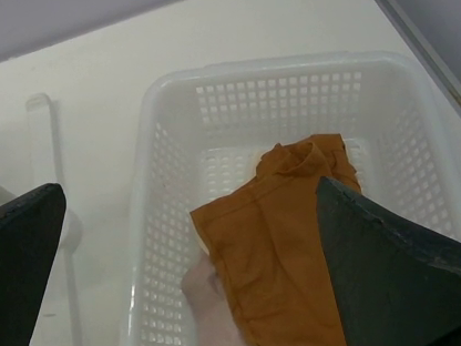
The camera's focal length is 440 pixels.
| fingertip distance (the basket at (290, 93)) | 0.313 metres |
